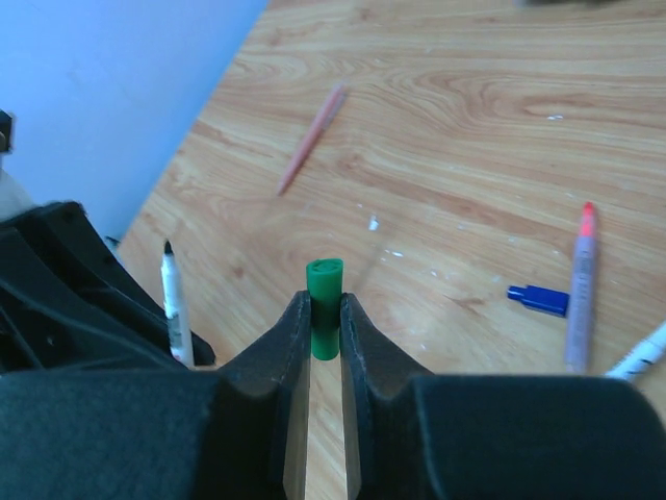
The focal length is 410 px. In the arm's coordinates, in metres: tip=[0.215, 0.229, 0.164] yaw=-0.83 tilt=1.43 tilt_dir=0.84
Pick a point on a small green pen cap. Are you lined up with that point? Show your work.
Small green pen cap: at (325, 273)
Going straight down, the gripper lands at: (461, 377)
Gap right in the image: about 0.015 m (measured parallel to the ground, though from here the point appears left of the landing spot)
Gap up in the image: about 0.001 m
Image right, in the arm's axes = (cos(yaw), sin(yaw)) = (cos(-0.83), sin(-0.83)) = (0.675, -0.738)
Image up, in the arm's axes = (-sin(yaw), cos(yaw)) = (0.738, 0.675)
Move = gap right * image right + gap up * image up = 0.015 * (0.675, -0.738) + 0.001 * (0.738, 0.675) = (0.011, -0.010) m
Goal = tip + move = (0.215, 0.229) + (0.011, -0.010) = (0.226, 0.219) m
Distance to move = sqrt(0.011^2 + (-0.010)^2) = 0.015 m
Lined up (within 0.02 m)? 0.015 < 0.02, so yes
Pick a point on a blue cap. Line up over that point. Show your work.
Blue cap: at (535, 297)
Going straight down, the gripper lands at: (461, 377)
Gap right in the image: about 0.056 m
Gap up in the image: about 0.037 m
Image right, in the arm's axes = (cos(yaw), sin(yaw)) = (cos(-0.83), sin(-0.83)) = (0.675, -0.738)
Image up, in the arm's axes = (-sin(yaw), cos(yaw)) = (0.738, 0.675)
Move = gap right * image right + gap up * image up = 0.056 * (0.675, -0.738) + 0.037 * (0.738, 0.675) = (0.065, -0.016) m
Goal = tip + move = (0.215, 0.229) + (0.065, -0.016) = (0.280, 0.213) m
Distance to move = sqrt(0.065^2 + (-0.016)^2) = 0.067 m
Lined up before moving (within 0.02 m)? 0.067 >= 0.02, so no
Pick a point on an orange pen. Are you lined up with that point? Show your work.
Orange pen: at (334, 101)
Going straight down, the gripper lands at: (461, 377)
Gap right in the image: about -0.090 m
Gap up in the image: about 0.310 m
Image right, in the arm's axes = (cos(yaw), sin(yaw)) = (cos(-0.83), sin(-0.83)) = (0.675, -0.738)
Image up, in the arm's axes = (-sin(yaw), cos(yaw)) = (0.738, 0.675)
Move = gap right * image right + gap up * image up = -0.090 * (0.675, -0.738) + 0.310 * (0.738, 0.675) = (0.168, 0.276) m
Goal = tip + move = (0.215, 0.229) + (0.168, 0.276) = (0.383, 0.505) m
Distance to move = sqrt(0.168^2 + 0.276^2) = 0.323 m
Lined up (within 0.02 m)? 0.323 >= 0.02, so no
